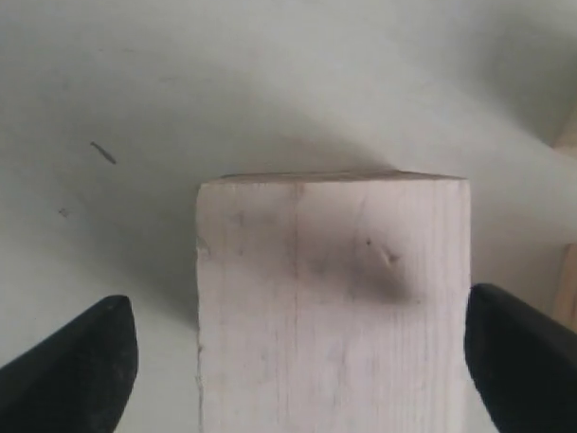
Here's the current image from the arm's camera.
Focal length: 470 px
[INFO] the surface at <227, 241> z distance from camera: 0.134 m
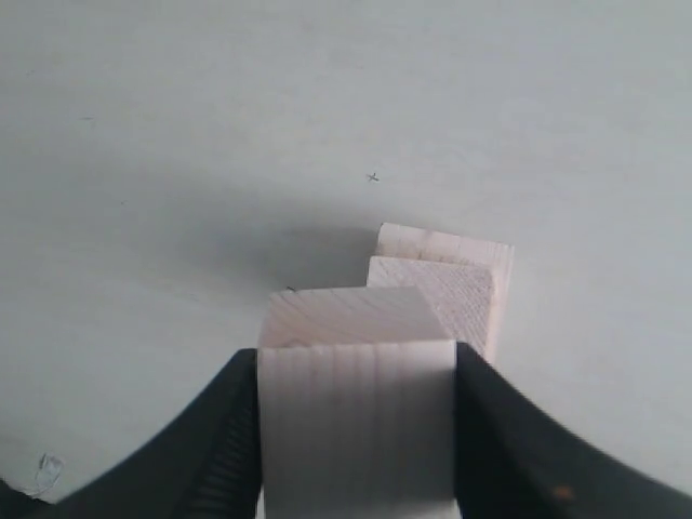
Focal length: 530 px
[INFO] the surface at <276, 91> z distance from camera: 0.428 m
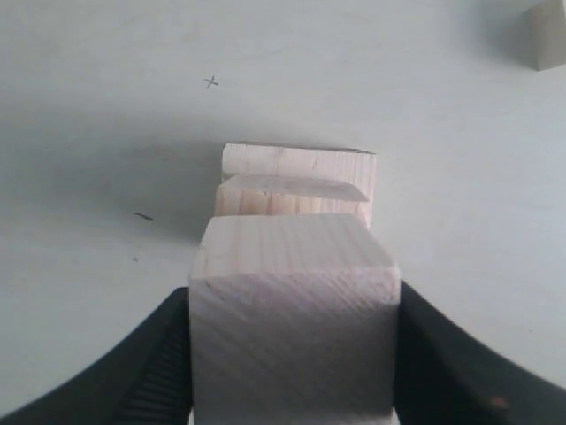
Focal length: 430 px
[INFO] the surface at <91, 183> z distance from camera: 0.310 m
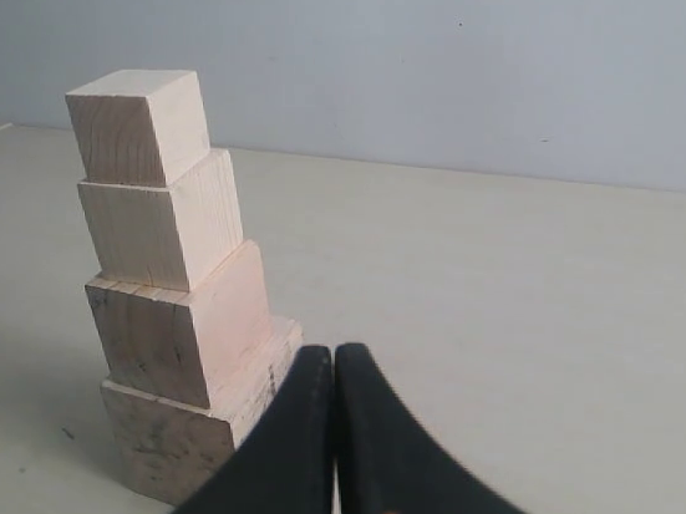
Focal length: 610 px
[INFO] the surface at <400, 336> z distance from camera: 0.459 m
